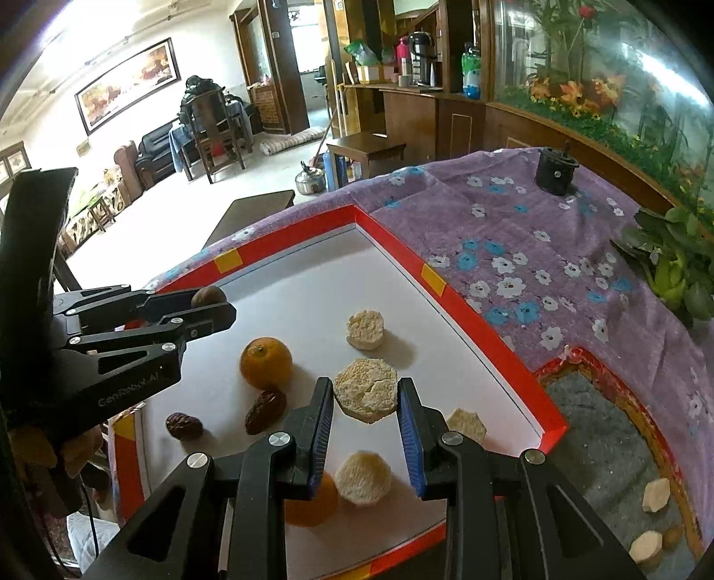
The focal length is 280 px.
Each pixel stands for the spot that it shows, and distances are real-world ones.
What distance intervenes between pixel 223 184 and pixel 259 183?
0.489 metres

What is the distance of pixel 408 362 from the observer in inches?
6.82

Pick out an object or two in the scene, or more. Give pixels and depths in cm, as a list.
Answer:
- pale corn slice (366,394): 10.8 cm
- orange (267,362): 15.1 cm

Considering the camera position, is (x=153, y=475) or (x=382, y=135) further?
(x=382, y=135)

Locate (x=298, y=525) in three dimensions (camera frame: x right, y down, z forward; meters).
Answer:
(-0.029, 0.099, 0.101)

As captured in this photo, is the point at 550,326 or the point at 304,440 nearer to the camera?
the point at 304,440

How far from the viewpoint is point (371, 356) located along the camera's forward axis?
0.178m

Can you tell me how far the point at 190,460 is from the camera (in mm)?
63

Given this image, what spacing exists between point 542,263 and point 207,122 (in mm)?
2969

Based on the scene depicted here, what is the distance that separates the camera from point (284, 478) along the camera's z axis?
0.212ft

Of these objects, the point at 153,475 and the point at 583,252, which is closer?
the point at 153,475

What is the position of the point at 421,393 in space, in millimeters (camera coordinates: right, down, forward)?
(37, 46, 159)

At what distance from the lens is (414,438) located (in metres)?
0.079

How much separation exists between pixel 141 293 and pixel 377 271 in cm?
18.3

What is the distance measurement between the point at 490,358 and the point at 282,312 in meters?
0.154

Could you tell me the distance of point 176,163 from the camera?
2.434 meters

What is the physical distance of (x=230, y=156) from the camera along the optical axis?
263.2cm

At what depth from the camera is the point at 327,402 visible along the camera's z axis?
102 millimetres
